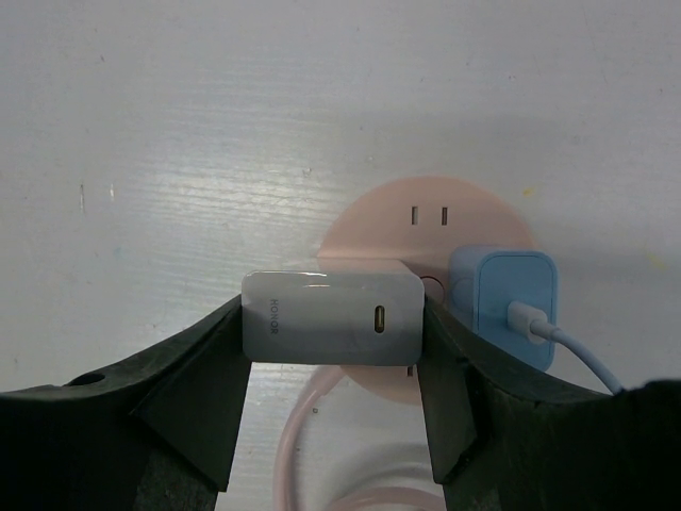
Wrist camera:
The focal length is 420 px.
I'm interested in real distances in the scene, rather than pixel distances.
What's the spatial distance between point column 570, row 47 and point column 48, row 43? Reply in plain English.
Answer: A string stretched from point column 570, row 47 to point column 48, row 43 would measure 24.9 cm.
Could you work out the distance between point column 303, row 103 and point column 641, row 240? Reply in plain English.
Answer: A straight line from point column 303, row 103 to point column 641, row 240 would be 17.4 cm long.
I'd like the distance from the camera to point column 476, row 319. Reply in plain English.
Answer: From the viewpoint of this photo, point column 476, row 319 is 15.6 cm away.
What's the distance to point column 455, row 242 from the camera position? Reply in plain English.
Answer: Point column 455, row 242 lies at roughly 20.0 cm from the camera.
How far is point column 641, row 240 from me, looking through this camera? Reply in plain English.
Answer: Along the camera's viewing axis, point column 641, row 240 is 19.8 cm out.
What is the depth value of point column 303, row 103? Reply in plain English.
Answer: Point column 303, row 103 has a depth from the camera of 19.9 cm.
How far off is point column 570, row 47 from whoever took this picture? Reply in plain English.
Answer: The distance from the camera to point column 570, row 47 is 19.3 cm.
